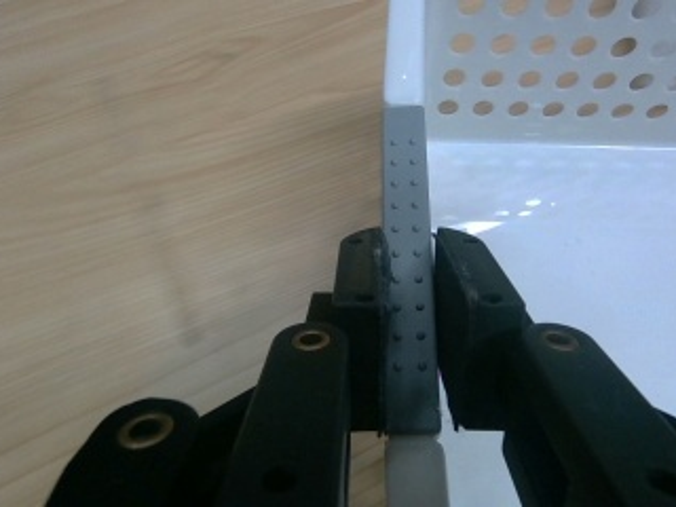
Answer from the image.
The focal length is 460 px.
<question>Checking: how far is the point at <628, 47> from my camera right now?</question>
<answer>0.163 m</answer>
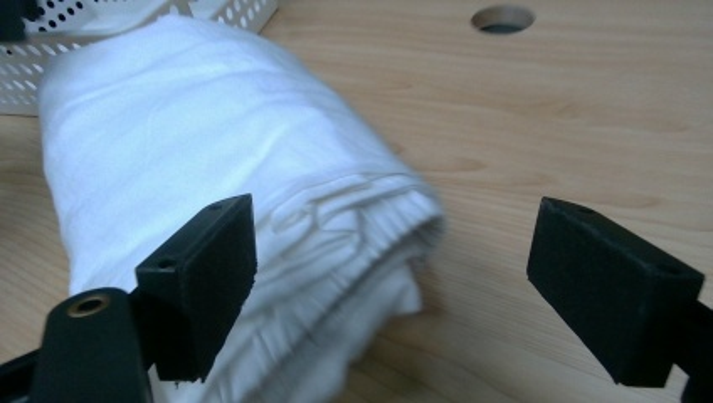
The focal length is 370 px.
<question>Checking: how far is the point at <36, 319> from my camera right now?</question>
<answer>0.199 m</answer>
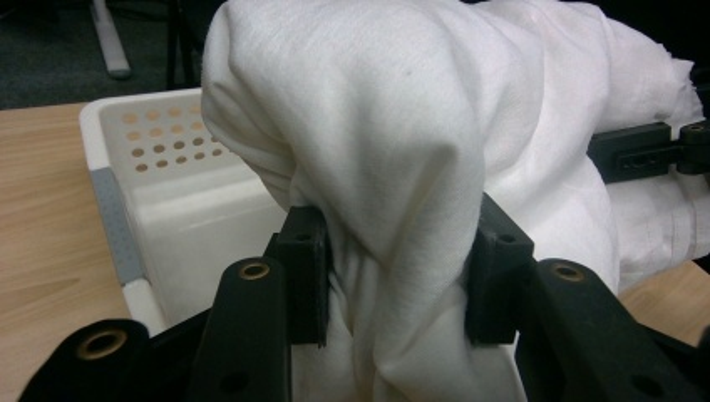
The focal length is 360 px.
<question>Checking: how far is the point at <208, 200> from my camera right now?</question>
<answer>0.311 m</answer>
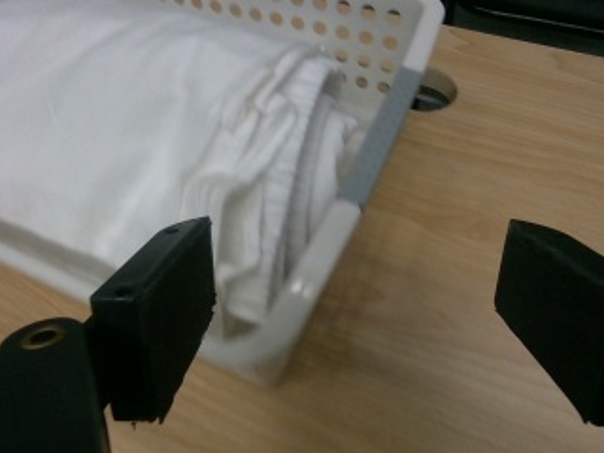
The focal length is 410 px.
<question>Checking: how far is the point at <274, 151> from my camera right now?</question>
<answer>0.184 m</answer>
